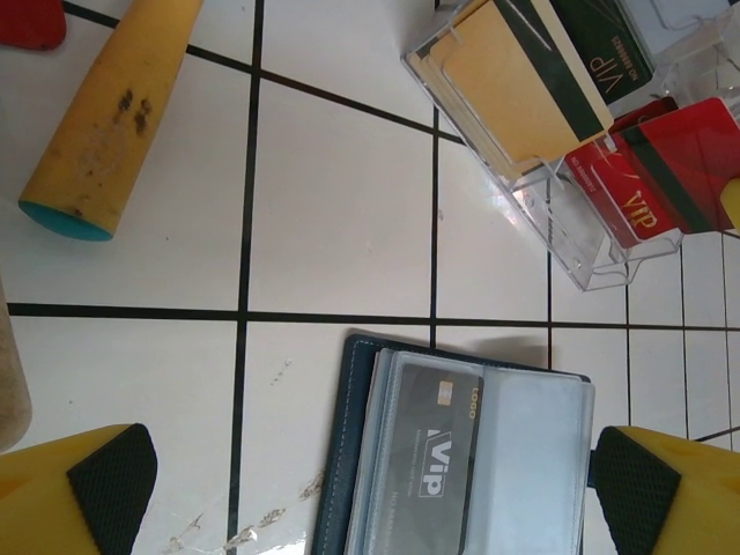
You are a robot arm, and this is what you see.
Tell me which of pixel [581, 205] and pixel [219, 169] sits nearer to the lens.
Answer:
pixel [219, 169]
Hey, which is nearer the camera, pixel [620, 313] or pixel [268, 111]?
Answer:
pixel [268, 111]
Which one is farther, camera-wise: pixel [613, 420] or pixel [718, 526]?
Answer:
pixel [613, 420]
Camera-to-pixel [16, 199] range?
Answer:
13.9 centimeters
Roughly how far is pixel [268, 111] from pixel [718, 526] in the actual scene?
Answer:
18.6 centimeters
